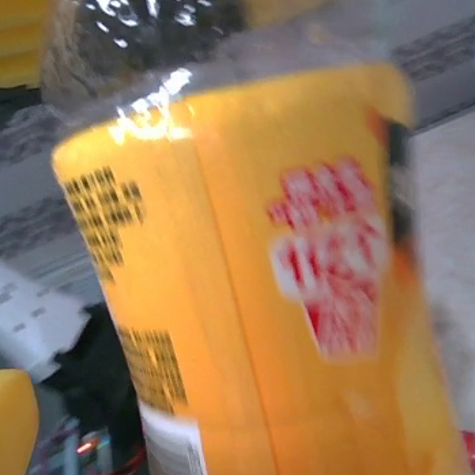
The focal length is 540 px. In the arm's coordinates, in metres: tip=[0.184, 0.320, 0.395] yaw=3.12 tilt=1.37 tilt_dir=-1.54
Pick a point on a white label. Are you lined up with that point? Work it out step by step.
White label: pixel (176, 456)
Going straight down, the gripper lands at: (274, 395)
Error right in the image ~ -0.013 m
Error up in the image ~ -0.013 m
Image right, in the arm's axes = (cos(yaw), sin(yaw)) = (cos(3.12), sin(3.12)) = (-1.000, 0.022)
Image up, in the arm's axes = (-sin(yaw), cos(yaw)) = (-0.022, -1.000)
Move = error right * image right + error up * image up = -0.013 * (-1.000, 0.022) + (-0.013) * (-0.022, -1.000) = (0.013, 0.013) m
Goal = tip + move = (0.184, 0.320) + (0.013, 0.013) = (0.197, 0.333) m
Length of the move = sqrt(0.013**2 + 0.013**2) = 0.018 m
Lined up (within 0.02 m)? 0.018 < 0.02, so yes
